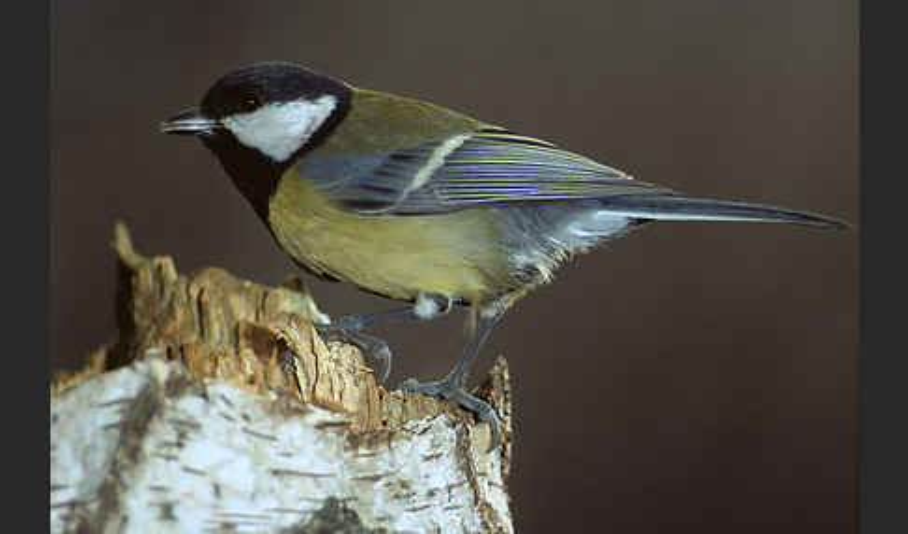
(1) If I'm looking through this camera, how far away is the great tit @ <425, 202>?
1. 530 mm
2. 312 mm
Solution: 2
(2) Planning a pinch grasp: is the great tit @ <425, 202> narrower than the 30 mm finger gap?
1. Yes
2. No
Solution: 2
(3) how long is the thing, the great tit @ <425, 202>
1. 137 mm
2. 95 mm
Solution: 1
